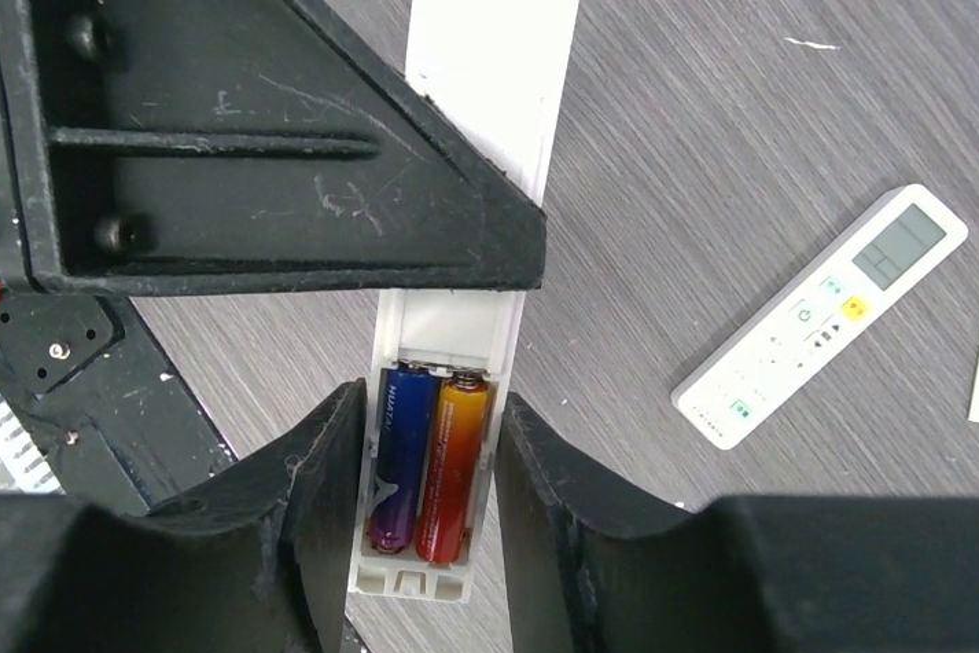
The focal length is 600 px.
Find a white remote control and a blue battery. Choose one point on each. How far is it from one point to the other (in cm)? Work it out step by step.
White remote control: at (908, 233), depth ≈ 27.1 cm
Blue battery: at (409, 385), depth ≈ 12.3 cm
Difference in the image plane ≈ 22.9 cm
Depth difference = 27.1 − 12.3 = 14.8 cm
Total distance = √(difference in the image plane² + depth difference²) = √(22.9² + 14.8²) = 27.3 cm
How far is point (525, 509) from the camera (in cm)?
10.3
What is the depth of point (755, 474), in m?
0.305
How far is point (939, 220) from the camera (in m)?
0.269
